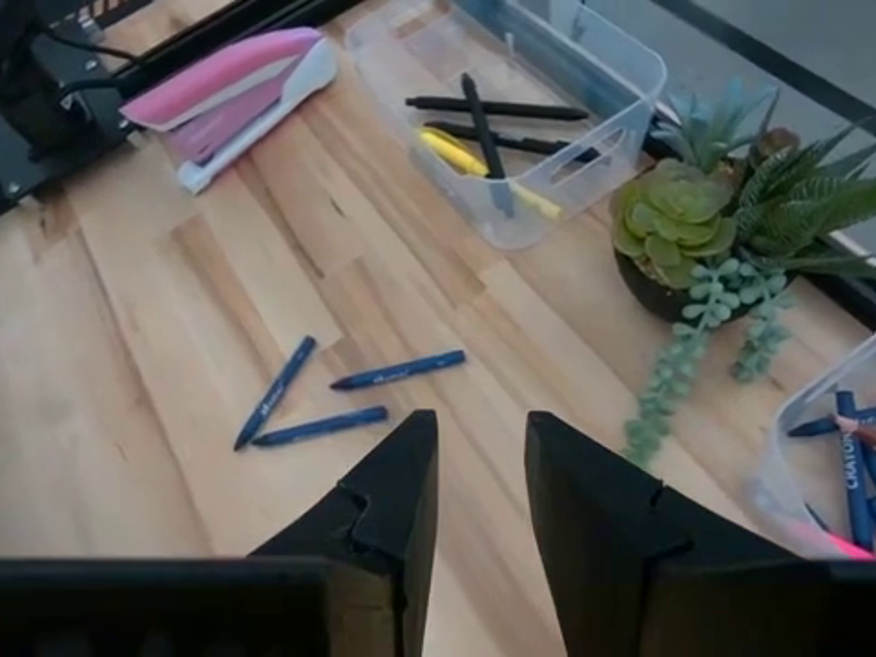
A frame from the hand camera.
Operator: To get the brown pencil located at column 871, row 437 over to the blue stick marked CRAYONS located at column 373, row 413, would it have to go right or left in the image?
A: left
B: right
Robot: A: left
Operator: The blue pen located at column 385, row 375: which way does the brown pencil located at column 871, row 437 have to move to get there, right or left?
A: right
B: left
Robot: B: left
